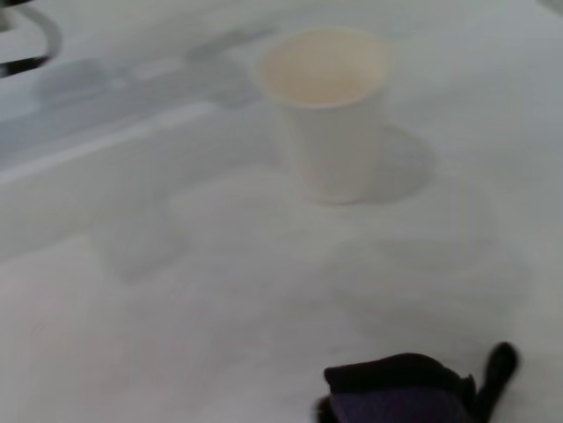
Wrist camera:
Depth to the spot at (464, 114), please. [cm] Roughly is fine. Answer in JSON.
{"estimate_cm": 36}
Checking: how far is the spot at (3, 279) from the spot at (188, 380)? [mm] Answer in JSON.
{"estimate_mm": 128}
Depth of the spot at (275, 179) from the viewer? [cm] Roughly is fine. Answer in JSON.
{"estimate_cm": 33}
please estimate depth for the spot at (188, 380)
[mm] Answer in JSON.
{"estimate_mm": 252}
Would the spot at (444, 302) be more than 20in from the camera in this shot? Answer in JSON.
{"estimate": false}
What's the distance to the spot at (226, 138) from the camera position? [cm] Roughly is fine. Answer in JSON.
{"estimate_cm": 36}
